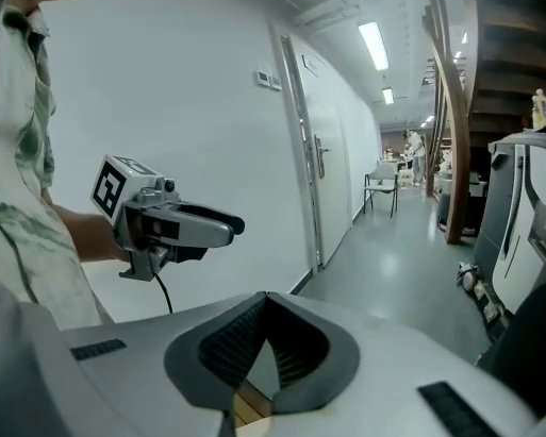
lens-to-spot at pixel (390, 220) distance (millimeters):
2164
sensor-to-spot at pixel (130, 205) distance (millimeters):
121
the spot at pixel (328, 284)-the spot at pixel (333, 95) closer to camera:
spot at pixel (328, 284)
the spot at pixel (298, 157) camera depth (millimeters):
1164
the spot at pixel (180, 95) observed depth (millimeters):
517
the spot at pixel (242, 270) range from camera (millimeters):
865
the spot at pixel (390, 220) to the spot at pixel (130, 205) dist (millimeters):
2811
